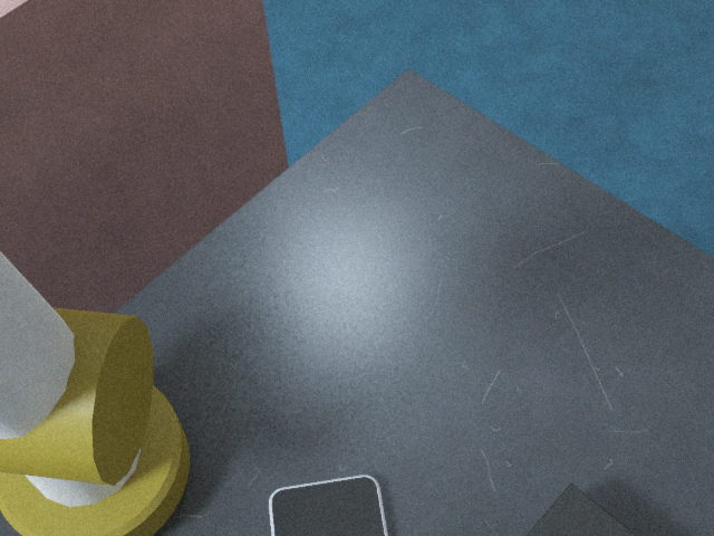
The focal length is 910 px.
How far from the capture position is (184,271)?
2.258 feet

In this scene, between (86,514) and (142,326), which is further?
(86,514)

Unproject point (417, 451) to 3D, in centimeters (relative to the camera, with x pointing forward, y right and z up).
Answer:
(60.4, 4.0, -12.2)

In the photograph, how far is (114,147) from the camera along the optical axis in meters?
0.879

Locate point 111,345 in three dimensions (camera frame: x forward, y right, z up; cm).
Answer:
(46.5, -12.6, -4.0)

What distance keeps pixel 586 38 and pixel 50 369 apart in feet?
5.616

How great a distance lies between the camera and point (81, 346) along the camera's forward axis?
462mm

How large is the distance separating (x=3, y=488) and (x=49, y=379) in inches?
6.72

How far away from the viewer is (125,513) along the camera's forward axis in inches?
21.74

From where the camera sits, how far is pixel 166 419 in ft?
1.919

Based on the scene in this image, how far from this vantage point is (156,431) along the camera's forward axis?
58.0 cm

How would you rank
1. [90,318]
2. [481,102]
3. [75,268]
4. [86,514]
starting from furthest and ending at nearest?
[481,102] > [75,268] > [86,514] > [90,318]

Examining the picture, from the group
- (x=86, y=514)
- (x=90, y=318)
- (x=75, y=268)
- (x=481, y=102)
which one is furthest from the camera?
(x=481, y=102)

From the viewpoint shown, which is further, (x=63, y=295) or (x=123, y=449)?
(x=63, y=295)

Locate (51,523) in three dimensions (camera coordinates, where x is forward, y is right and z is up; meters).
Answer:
(0.550, -0.185, -0.154)

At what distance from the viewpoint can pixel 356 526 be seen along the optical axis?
57.0 centimetres

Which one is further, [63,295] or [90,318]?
[63,295]

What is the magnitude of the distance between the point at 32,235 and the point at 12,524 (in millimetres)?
374

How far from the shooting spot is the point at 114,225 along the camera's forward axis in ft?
3.105

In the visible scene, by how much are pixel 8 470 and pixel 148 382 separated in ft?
0.296

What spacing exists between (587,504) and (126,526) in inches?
10.90

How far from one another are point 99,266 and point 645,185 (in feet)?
3.658

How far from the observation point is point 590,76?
1.870 m
